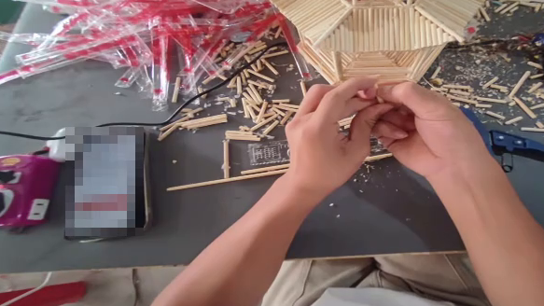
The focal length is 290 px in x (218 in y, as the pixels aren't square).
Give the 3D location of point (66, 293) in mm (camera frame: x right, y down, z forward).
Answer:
(-621, 585, 1113)

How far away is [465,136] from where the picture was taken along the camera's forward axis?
197 mm

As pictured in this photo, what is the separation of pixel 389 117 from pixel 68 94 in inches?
16.86

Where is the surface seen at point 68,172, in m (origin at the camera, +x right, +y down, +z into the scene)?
(-0.218, 0.027, 0.386)

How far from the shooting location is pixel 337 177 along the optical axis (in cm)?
24.2

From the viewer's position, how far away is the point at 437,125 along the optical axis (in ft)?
0.648

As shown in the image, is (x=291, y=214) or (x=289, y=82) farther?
(x=289, y=82)

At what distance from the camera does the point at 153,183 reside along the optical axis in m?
0.371

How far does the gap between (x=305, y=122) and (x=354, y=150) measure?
5.4cm

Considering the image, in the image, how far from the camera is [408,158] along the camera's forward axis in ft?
0.764

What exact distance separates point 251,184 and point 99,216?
0.148 m

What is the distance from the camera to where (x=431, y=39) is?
23.4 cm

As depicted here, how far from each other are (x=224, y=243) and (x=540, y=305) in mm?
265

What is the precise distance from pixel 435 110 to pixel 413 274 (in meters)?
0.294

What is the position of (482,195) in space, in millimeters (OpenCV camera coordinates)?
(168, 46, 207)

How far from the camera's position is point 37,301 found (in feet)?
3.568

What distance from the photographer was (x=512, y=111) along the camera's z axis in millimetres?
295

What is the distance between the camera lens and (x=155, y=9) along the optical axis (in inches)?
16.89

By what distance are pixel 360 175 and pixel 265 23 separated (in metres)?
0.322
